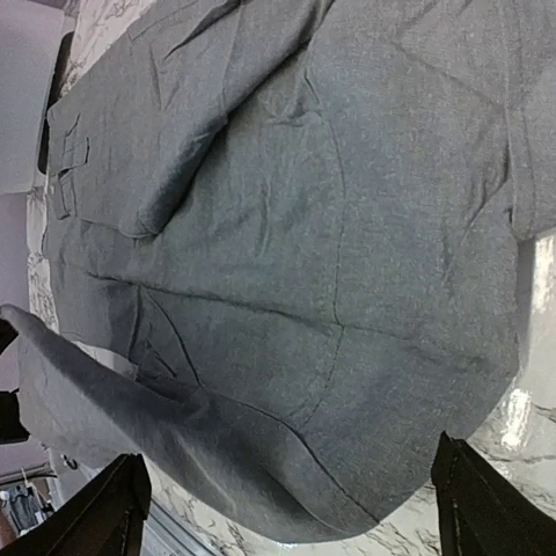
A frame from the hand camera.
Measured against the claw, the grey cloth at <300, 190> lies right.
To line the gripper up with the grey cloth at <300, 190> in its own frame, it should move 1.1 centimeters right and 3.9 centimeters up.
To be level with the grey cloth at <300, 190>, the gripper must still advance 13.6 centimeters.
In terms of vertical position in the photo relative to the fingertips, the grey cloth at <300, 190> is further up.
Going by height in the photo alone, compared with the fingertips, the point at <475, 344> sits higher.
